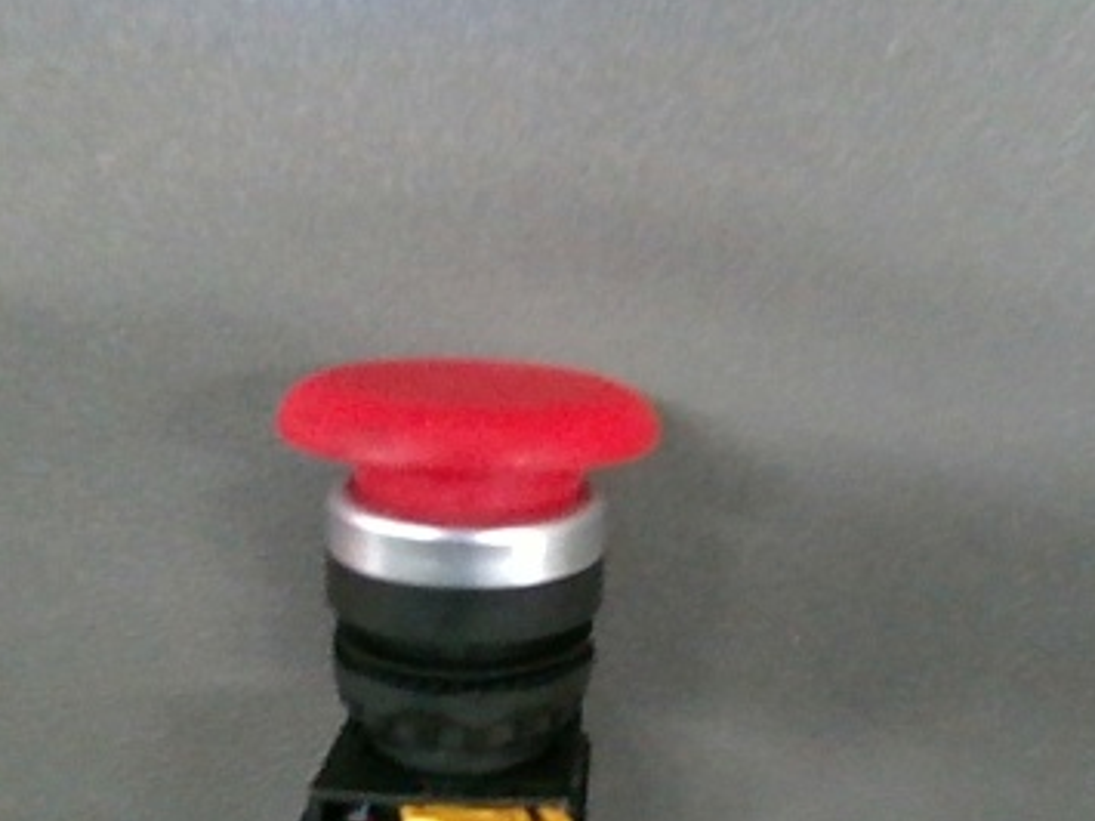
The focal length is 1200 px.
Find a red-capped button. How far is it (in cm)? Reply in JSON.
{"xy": [473, 436], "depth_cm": 11.6}
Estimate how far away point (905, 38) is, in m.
0.132
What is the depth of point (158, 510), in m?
0.148
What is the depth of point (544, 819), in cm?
12.1
